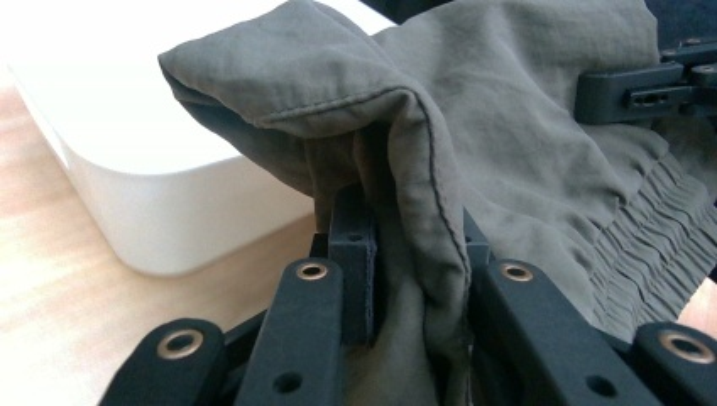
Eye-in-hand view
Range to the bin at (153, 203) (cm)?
16.3 centimeters or so.
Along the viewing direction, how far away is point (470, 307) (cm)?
7.8 centimeters from the camera.
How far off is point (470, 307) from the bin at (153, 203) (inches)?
That's roughly 5.7 inches.
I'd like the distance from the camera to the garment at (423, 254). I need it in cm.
The camera is 7.8 centimeters from the garment at (423, 254).
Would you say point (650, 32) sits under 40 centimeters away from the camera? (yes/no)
Yes.
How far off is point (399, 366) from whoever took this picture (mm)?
Approximately 76 millimeters.
